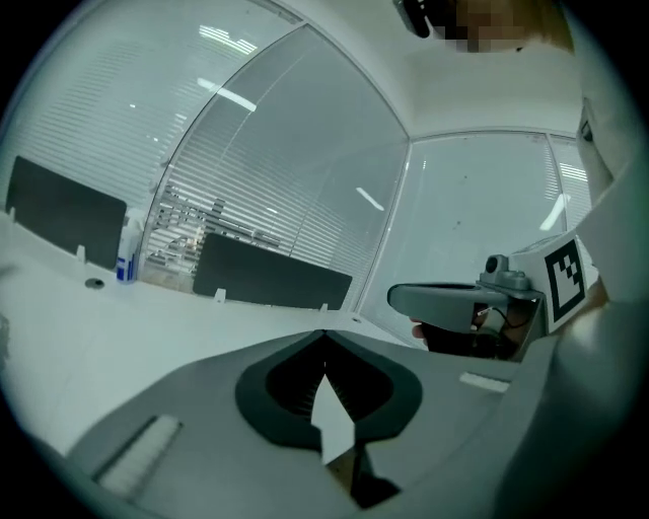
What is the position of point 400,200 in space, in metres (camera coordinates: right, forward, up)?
(0.569, 1.052, 0.433)

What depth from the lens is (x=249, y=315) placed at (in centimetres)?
51.9

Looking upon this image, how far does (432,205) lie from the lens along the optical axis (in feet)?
2.831

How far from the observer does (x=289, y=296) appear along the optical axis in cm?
68.9

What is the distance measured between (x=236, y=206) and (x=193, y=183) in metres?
0.176

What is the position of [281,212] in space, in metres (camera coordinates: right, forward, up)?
(-0.181, 0.617, 0.190)

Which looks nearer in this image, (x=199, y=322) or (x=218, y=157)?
(x=199, y=322)

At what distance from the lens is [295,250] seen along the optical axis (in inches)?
27.37

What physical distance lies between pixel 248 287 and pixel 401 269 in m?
0.883

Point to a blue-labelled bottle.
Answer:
[126, 248]

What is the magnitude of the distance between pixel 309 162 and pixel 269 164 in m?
0.191

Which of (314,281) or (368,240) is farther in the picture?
(368,240)

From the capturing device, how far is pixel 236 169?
475 millimetres

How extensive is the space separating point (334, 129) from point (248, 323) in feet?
3.148

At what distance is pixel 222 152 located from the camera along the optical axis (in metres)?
0.426

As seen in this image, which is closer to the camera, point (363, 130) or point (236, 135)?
point (236, 135)

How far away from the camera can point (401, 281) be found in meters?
0.920

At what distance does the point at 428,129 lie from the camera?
0.940 meters
